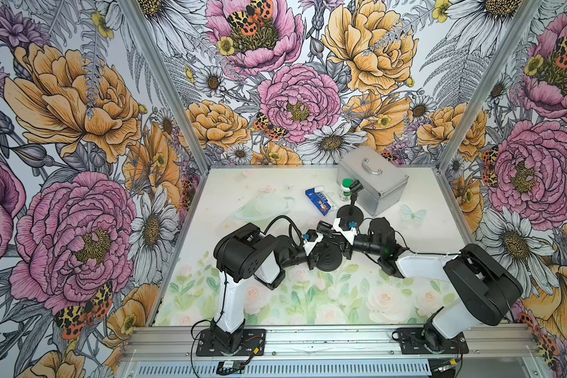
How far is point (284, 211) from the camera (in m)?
1.059
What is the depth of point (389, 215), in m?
1.071
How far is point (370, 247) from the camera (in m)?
0.749
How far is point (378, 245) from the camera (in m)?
0.711
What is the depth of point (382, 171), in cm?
99.1
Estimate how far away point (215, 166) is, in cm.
127.4
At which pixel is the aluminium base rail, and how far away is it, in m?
(370, 343), 0.769 m
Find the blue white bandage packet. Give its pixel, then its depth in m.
(317, 195), 1.079 m
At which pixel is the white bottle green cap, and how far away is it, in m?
(344, 194), 1.072 m
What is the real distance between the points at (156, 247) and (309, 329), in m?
0.610
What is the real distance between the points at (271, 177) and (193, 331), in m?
0.683
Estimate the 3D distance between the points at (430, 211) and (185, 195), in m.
1.073
